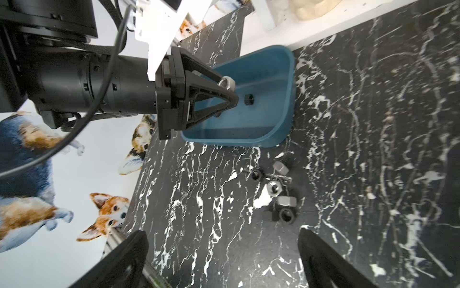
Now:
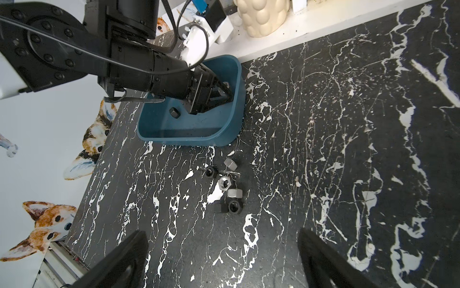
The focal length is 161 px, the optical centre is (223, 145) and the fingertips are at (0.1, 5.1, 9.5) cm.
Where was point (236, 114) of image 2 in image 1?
[289, 112]
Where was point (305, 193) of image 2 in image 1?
[382, 208]
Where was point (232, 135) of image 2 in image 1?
[282, 135]
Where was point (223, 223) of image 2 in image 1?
[273, 232]
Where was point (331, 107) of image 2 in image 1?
[421, 98]
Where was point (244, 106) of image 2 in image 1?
[294, 101]
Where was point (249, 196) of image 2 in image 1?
[304, 204]
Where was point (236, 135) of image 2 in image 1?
[286, 135]
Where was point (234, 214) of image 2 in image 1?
[287, 224]
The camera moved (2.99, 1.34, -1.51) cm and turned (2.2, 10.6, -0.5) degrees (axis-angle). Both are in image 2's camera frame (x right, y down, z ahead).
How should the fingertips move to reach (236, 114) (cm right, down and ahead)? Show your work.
Same point in image 1: (289, 112)
Lens distortion: small
Corrected for the turn = (289, 112) rotated by (-2.2, -10.6, 0.5) degrees = (256, 120)
Disparity in x = 256 - 236 = 20 px
Pixels from centre = 256 - 223 = 33 px
Depth = (focal length * move right - pixels from centre * move ahead) / disparity = (161 * 2.99 - 33 * (-1.51)) / 20 = (481.39 - (-49.83)) / 20 = 531.22 / 20 = 26.6 cm
Right of the camera ~ 2.2 cm
Down from the camera ~ -4.9 cm
From the fingertips = (right, down, depth) - fingertips = (2.2, -4.9, 26.6) - (0.1, 5.1, 9.5) = (2.1, -10.0, 17.1) cm
Between the fingers? no
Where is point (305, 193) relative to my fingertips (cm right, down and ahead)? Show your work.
Same point in image 1: (382, 208)
Lens distortion: small
Corrected for the turn = (382, 208) rotated by (-2.2, -10.6, 0.5) degrees = (333, 207)
Disparity in x = 333 - 305 = 28 px
Pixels from centre = 333 - 223 = 110 px
Depth = (focal length * move right - pixels from centre * move ahead) / disparity = (161 * 2.99 - 110 * (-1.51)) / 28 = (481.39 - (-166.1)) / 28 = 647.49 / 28 = 23.1 cm
Right of the camera ~ 11.9 cm
Down from the camera ~ 6.4 cm
From the fingertips = (right, down, depth) - fingertips = (11.9, 6.4, 23.1) - (0.1, 5.1, 9.5) = (11.8, 1.3, 13.6) cm
Between the fingers? no
